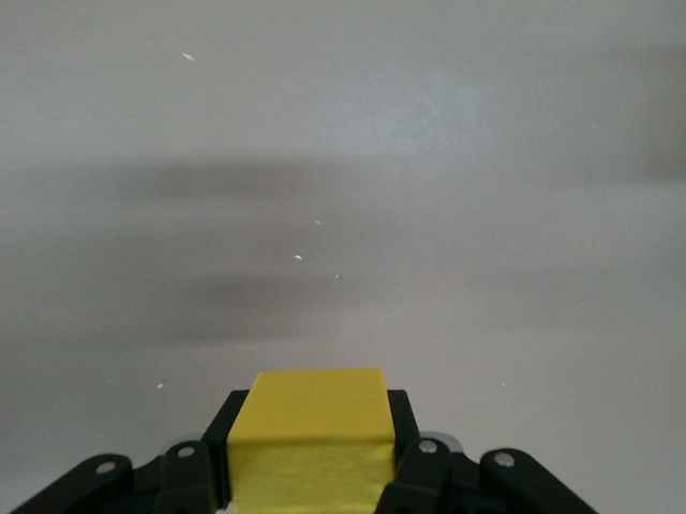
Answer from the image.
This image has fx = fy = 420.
**Estimate depth: the point at <576, 235>.
A: 14.0 in
B: 64.8 in
C: 30.1 in**
A: 14.0 in

**Estimate depth: the point at <321, 31>.
A: 6.8 in
B: 12.1 in**
B: 12.1 in

**Estimate depth: the point at <284, 85>.
A: 17.6 in
B: 12.4 in**
B: 12.4 in

**Estimate depth: the point at <363, 42>.
A: 8.0 in
B: 18.6 in
C: 28.2 in
D: 12.2 in**
D: 12.2 in

**Estimate depth: the point at <36, 63>.
A: 12.0 in
B: 25.2 in**
A: 12.0 in

**Estimate depth: the point at <265, 257>.
A: 13.8 in
B: 49.8 in
C: 26.2 in**
A: 13.8 in

**In this photo, does the point at <547, 386> lie less than 29 in from the point the shot was taken from?
A: Yes
B: No**
A: Yes

